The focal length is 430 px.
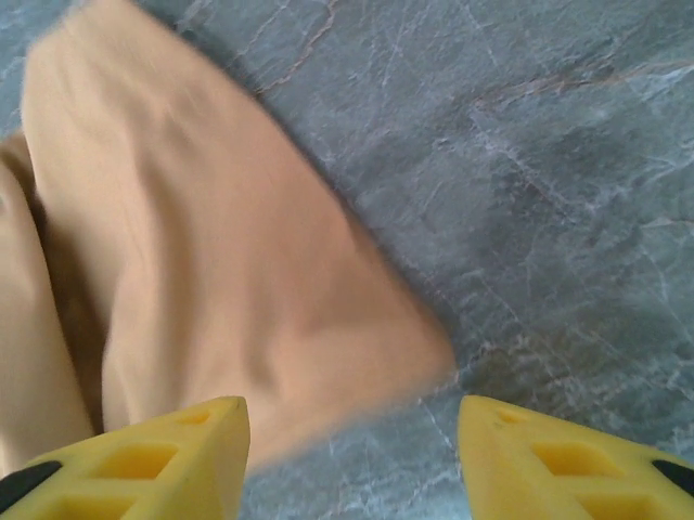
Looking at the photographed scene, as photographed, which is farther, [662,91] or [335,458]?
[335,458]

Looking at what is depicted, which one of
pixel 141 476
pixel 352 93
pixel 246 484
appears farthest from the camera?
pixel 246 484

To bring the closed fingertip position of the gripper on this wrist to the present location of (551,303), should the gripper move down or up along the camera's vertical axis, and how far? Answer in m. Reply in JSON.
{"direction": "up", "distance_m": 0.025}

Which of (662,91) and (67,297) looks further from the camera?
(67,297)

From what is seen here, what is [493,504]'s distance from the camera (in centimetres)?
7.3

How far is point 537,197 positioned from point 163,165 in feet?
0.321

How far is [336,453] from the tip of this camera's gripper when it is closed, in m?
0.029

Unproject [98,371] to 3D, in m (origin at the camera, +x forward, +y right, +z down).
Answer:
(0.148, -0.089, 0.040)

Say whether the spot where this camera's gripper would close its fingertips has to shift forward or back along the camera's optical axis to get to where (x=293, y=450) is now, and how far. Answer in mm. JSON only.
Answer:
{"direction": "forward", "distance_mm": 28}

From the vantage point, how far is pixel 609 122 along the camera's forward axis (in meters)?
0.079

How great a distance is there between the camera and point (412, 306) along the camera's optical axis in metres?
0.100

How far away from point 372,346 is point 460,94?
6.1cm

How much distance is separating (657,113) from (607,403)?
5.7 cm

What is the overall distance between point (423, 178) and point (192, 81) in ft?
0.231

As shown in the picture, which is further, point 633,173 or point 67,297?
point 67,297

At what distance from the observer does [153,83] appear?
11.9 centimetres

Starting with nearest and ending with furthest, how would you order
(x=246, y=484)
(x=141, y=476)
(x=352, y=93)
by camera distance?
(x=141, y=476) → (x=352, y=93) → (x=246, y=484)

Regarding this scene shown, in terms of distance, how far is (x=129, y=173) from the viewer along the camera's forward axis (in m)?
0.123

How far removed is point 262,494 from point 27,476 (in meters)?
0.082

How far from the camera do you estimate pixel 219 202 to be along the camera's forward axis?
0.116 meters

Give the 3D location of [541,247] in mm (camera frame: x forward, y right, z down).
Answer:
(87, 39, -2)

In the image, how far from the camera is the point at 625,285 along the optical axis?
0.082 m

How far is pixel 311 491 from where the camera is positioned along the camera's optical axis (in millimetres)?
121

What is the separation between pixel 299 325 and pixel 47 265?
104 millimetres

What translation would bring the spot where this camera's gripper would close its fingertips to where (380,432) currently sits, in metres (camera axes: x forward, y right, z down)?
(0.015, 0.007, 0.010)

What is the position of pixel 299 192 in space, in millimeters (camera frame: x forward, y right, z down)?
(108, -13, -16)

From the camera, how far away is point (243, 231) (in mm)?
115
